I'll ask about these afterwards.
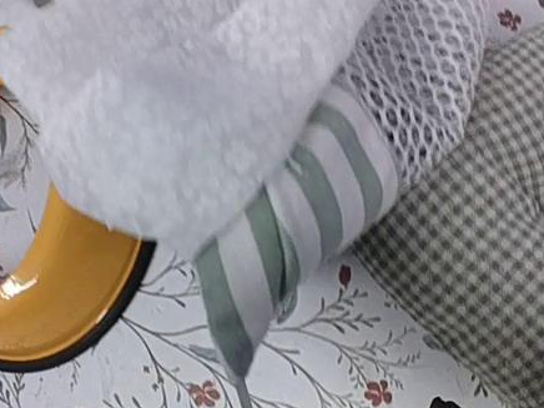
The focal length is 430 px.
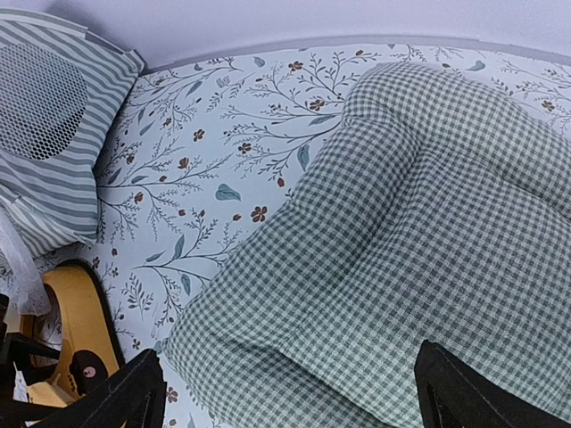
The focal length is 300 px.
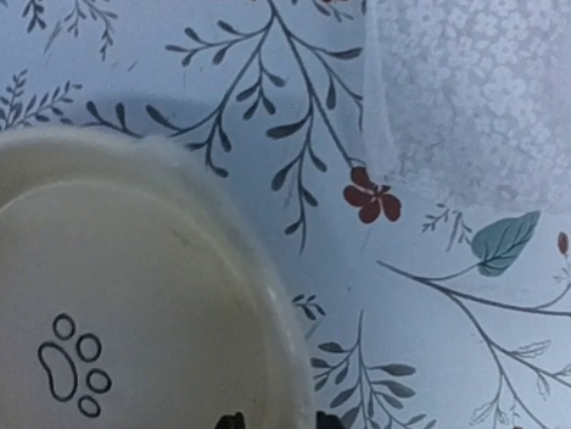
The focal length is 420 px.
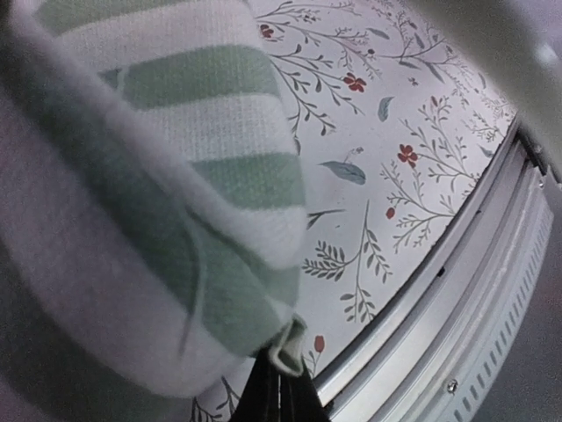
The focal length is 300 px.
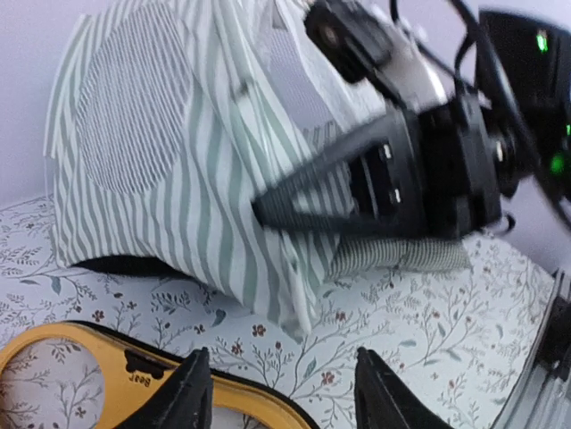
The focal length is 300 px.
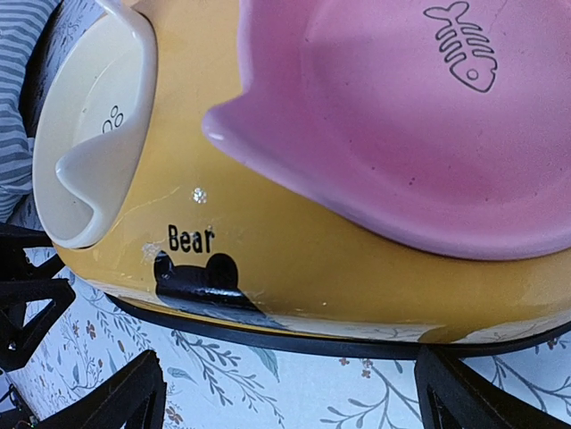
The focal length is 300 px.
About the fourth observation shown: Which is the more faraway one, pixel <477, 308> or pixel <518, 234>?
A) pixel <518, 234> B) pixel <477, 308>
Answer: A
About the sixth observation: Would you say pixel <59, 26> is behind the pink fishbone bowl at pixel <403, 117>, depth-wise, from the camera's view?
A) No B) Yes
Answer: B
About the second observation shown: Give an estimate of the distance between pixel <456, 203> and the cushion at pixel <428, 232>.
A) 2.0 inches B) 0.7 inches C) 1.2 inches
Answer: C
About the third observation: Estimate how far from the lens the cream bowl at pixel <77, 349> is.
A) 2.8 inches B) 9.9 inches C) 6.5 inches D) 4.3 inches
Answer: D
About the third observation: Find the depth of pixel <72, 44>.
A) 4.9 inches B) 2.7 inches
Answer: A
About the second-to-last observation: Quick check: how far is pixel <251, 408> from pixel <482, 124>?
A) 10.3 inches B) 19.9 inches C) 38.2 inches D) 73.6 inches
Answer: A
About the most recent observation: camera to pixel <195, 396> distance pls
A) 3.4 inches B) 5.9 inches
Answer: B
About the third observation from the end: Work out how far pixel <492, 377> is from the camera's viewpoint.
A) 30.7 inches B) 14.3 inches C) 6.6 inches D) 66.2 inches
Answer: C
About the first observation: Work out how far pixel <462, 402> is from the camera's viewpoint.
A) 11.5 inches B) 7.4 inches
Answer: B
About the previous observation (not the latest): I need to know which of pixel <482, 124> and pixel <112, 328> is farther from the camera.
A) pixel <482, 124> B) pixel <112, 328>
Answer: B
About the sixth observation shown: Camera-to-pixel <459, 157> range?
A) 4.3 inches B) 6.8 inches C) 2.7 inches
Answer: C
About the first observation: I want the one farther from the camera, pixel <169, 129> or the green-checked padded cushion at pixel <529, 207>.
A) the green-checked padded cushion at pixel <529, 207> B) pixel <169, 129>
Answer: A
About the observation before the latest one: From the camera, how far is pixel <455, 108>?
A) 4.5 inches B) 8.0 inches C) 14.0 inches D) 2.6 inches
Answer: A
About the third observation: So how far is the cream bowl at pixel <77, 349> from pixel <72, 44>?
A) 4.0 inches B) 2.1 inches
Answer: A
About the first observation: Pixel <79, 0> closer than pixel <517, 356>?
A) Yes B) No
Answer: A
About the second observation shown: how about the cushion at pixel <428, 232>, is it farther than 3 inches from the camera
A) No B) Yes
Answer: B
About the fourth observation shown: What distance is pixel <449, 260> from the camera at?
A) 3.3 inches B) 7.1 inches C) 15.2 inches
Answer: B
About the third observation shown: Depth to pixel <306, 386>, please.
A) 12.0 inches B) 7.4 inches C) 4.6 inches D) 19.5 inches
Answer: C
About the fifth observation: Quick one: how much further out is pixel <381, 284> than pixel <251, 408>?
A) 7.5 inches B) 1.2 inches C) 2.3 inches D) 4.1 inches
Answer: A
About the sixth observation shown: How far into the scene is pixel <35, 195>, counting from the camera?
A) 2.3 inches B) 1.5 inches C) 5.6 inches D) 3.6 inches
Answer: C
